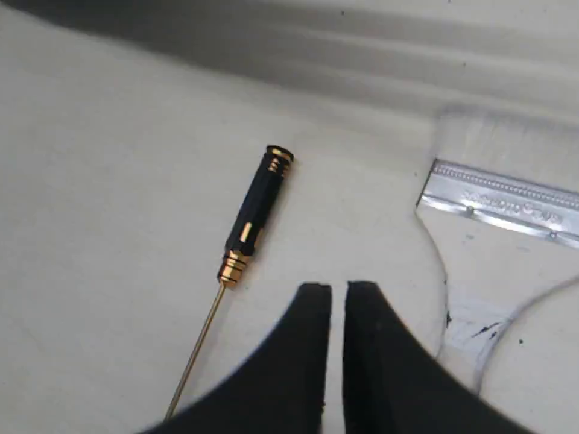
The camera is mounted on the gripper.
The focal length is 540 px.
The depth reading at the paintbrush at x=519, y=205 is eleven inches.
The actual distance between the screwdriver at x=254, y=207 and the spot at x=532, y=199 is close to six inches.
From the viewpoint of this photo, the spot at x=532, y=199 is eleven inches away.
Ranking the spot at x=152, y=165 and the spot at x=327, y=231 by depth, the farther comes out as the spot at x=152, y=165.
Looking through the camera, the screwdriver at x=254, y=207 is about twelve inches away.
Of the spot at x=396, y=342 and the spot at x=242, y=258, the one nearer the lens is the spot at x=396, y=342.
